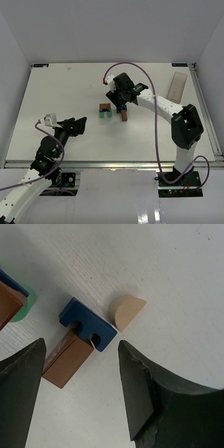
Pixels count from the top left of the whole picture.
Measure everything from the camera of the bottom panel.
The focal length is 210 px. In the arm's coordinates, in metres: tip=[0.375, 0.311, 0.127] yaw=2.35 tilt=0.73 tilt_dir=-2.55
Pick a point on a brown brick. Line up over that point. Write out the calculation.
Brown brick: pixel (67, 360)
Spot straight below the gripper: (72, 324)
Offset right in the image ≈ -0.005 m
Offset up in the image ≈ -0.040 m
Image right, in the arm's axes = (cos(yaw), sin(yaw)) = (cos(2.35), sin(2.35)) = (-0.703, 0.711)
Image up, in the arm's axes = (-sin(yaw), cos(yaw)) = (-0.711, -0.703)
Move = offset right × image right + offset up × image up = -0.005 × (-0.703, 0.711) + (-0.040) × (-0.711, -0.703) = (0.032, 0.025) m
New position = tip + move = (0.375, 0.311) + (0.032, 0.025) = (0.407, 0.336) m
Distance to move = √(0.032² + 0.025²) = 0.041 m
Lined up before moving (within 0.02 m)? 0.041 ≥ 0.02, so no
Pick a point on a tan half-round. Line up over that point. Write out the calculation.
Tan half-round: pixel (127, 312)
Spot straight below the gripper: (72, 324)
Offset right in the image ≈ 0.060 m
Offset up in the image ≈ 0.012 m
Image right, in the arm's axes = (cos(yaw), sin(yaw)) = (cos(2.35), sin(2.35)) = (-0.703, 0.711)
Image up, in the arm's axes = (-sin(yaw), cos(yaw)) = (-0.711, -0.703)
Move = offset right × image right + offset up × image up = 0.060 × (-0.703, 0.711) + 0.012 × (-0.711, -0.703) = (-0.051, 0.034) m
New position = tip + move = (0.375, 0.311) + (-0.051, 0.034) = (0.324, 0.345) m
Distance to move = √((-0.051)² + 0.034²) = 0.061 m
Lined up before moving (within 0.02 m)? 0.061 ≥ 0.02, so no
